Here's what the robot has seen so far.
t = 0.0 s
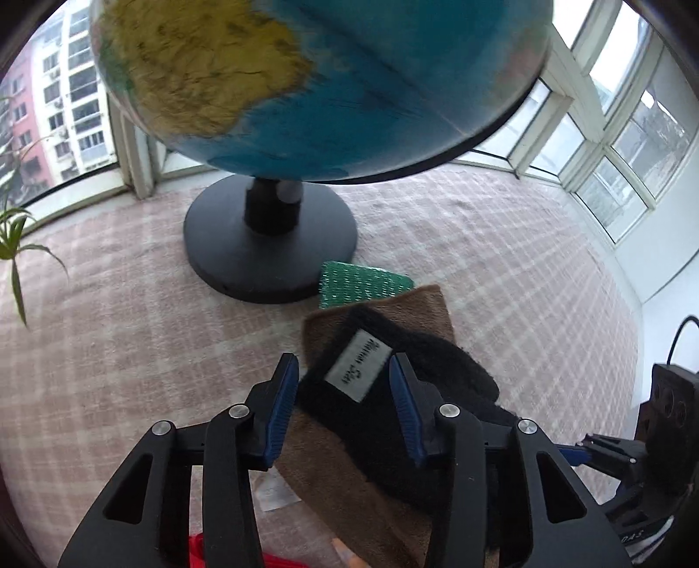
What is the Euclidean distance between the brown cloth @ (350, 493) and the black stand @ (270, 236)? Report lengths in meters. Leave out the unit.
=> 0.212
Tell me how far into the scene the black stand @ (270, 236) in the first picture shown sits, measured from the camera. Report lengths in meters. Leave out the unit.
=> 0.235
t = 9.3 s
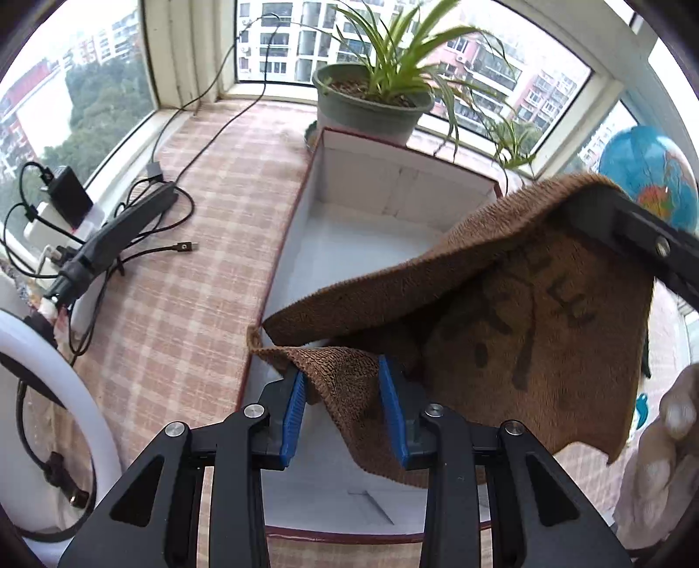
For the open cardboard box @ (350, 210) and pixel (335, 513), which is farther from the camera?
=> open cardboard box @ (350, 210)
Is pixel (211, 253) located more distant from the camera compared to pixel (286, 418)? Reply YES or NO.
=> YES.
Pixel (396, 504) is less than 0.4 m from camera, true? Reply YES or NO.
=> YES.
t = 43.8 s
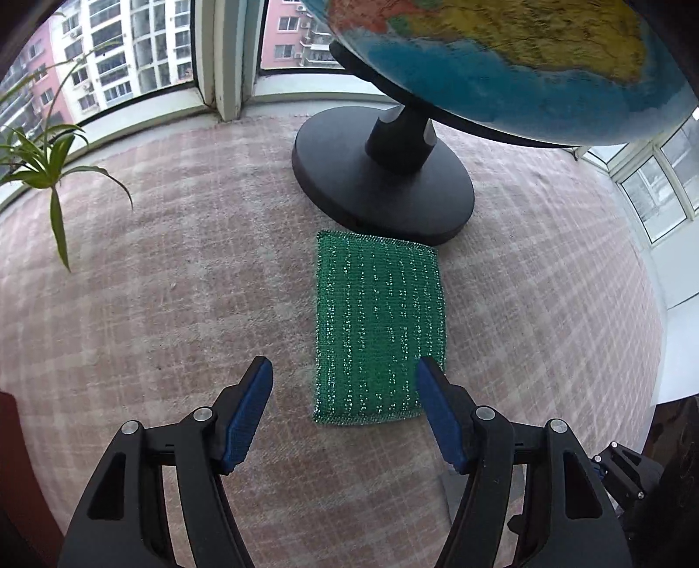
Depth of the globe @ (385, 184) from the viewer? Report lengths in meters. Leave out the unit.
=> 0.200
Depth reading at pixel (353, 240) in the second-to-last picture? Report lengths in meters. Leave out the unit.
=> 0.291
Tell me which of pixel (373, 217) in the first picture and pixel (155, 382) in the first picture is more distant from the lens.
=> pixel (373, 217) in the first picture
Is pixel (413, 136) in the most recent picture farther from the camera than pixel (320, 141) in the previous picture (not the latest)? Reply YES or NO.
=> NO.
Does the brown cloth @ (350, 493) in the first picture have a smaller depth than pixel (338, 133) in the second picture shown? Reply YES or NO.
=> YES.
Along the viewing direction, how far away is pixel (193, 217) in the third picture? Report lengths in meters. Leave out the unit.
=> 0.167
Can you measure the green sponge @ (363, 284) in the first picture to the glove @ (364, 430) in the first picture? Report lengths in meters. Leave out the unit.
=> 0.118
